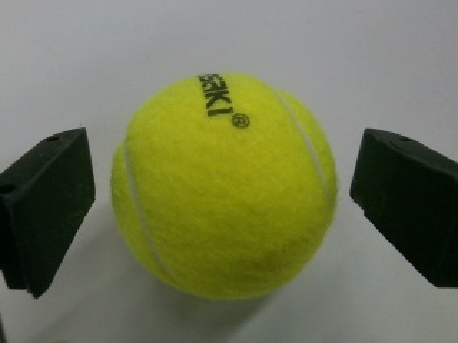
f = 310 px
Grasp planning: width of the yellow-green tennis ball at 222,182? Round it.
5 cm
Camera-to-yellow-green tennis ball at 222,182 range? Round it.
6 cm
